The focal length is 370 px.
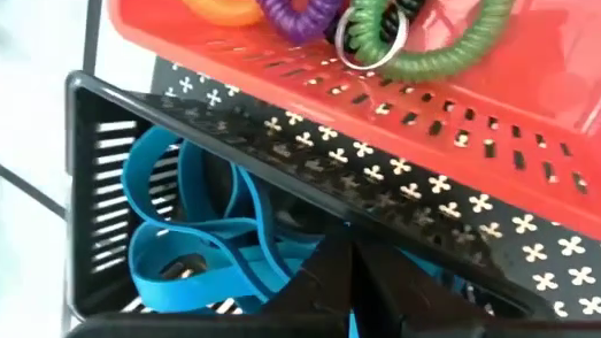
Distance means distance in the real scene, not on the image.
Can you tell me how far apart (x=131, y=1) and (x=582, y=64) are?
136 mm

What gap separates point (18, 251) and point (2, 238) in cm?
15.9

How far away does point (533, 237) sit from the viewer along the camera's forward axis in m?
0.131

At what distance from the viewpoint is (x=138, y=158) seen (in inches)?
5.89

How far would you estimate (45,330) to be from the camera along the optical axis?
2.387m

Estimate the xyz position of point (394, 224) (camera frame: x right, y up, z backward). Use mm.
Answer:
(24, -14, -95)

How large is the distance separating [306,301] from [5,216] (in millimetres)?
2896

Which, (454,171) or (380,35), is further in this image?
(380,35)

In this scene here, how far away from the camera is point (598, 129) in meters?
0.113

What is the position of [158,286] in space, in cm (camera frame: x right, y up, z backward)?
(-5.5, -4.6, -14.5)

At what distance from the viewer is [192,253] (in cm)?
16.5

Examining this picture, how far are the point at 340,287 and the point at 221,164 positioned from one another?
0.115 meters

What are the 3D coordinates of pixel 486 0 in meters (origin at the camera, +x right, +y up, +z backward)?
(0.054, 0.049, -0.107)

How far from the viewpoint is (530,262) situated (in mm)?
134

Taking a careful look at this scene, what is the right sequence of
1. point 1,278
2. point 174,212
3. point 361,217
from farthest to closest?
point 1,278
point 174,212
point 361,217

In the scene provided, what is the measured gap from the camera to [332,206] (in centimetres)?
9.8

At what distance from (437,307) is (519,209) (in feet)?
0.294

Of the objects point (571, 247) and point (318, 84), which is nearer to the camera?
point (318, 84)

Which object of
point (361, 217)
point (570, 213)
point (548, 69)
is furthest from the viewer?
point (548, 69)

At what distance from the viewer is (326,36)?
0.125 metres

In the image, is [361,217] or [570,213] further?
[361,217]

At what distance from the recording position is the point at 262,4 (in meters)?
0.119

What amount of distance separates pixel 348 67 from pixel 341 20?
0.048 ft
